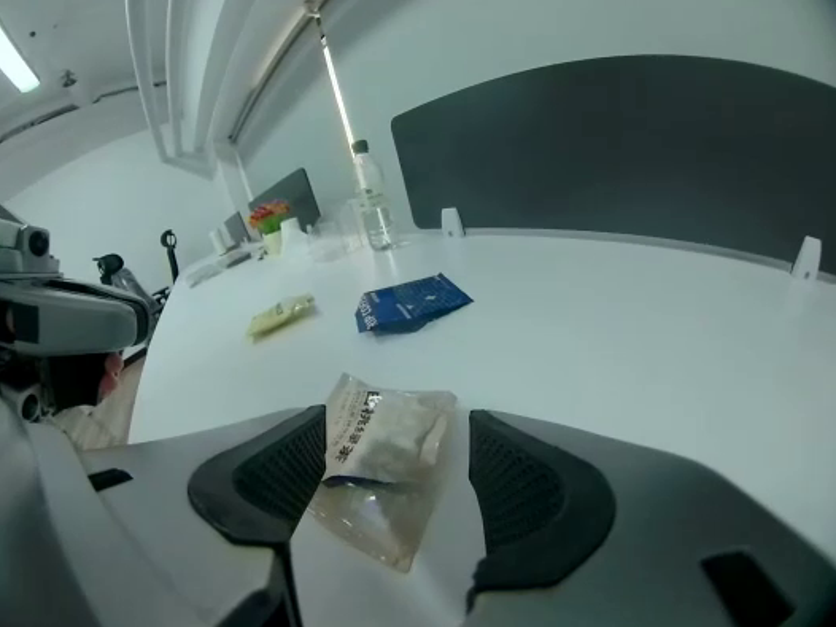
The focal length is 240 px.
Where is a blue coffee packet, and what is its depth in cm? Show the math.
Position in the image: (412, 301)
Endpoints: (356, 320), (464, 292)
Span in pixels = sqrt((464 - 356)^2 + (320 - 292)^2) = 112 px
True span ≈ 12.0 cm
Depth = focal length * true span / span in pixels = 240 * 12.0 / 112 = 25.7 cm
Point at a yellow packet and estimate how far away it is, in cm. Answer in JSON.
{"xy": [280, 315], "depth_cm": 30.7}
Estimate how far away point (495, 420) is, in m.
0.080
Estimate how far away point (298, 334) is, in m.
0.273
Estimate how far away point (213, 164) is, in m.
2.037
